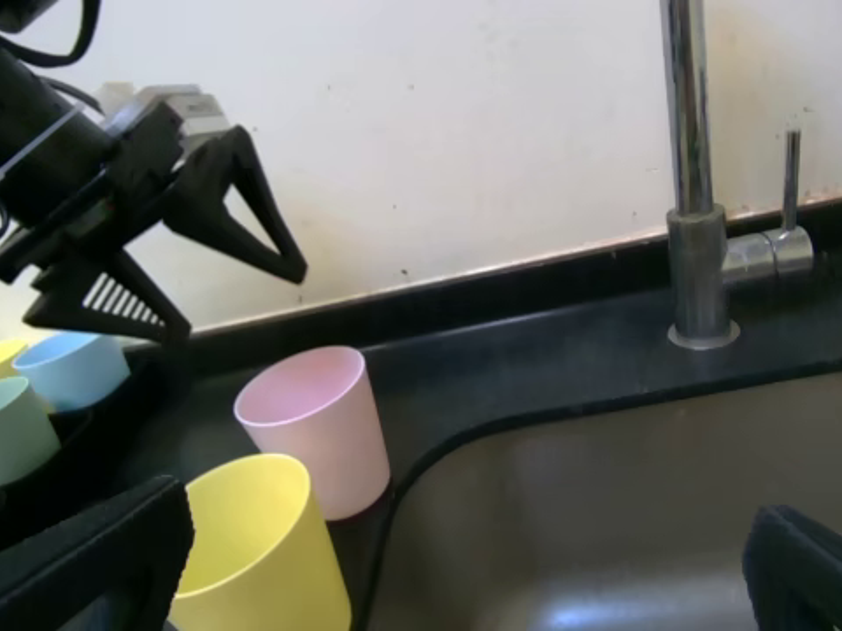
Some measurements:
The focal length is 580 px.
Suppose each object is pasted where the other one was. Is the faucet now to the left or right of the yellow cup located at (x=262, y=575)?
left
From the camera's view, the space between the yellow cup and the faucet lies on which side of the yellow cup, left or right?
right
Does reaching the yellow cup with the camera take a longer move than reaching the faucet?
no
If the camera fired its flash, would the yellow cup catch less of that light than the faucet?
no
